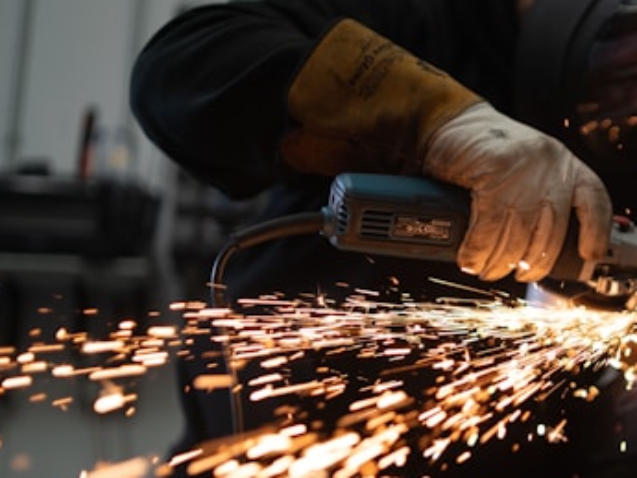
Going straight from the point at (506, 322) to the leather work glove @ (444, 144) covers 23cm.
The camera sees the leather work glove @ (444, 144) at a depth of 124cm.
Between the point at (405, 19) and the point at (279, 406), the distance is 40cm.
